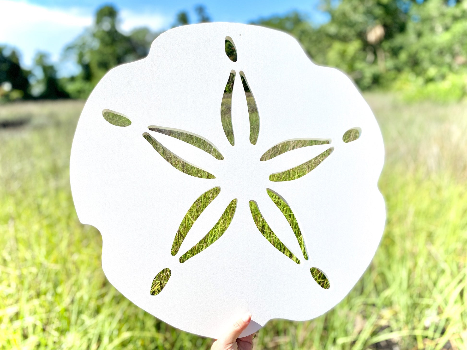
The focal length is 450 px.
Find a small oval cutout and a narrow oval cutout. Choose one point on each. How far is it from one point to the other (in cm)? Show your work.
Small oval cutout: pixel (160, 281), depth ≈ 59.5 cm
Narrow oval cutout: pixel (190, 140), depth ≈ 59.7 cm
Difference in the image plane ≈ 19.2 cm
Depth difference = 59.7 − 59.5 = 0.2 cm
Total distance = √(difference in the image plane² + depth difference²) = √(19.2² + 0.2²) = 19.2 cm
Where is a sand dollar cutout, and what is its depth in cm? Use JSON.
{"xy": [231, 179], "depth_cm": 59.8}
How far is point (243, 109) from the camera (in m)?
0.605
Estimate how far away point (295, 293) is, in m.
0.610
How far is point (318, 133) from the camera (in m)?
0.616
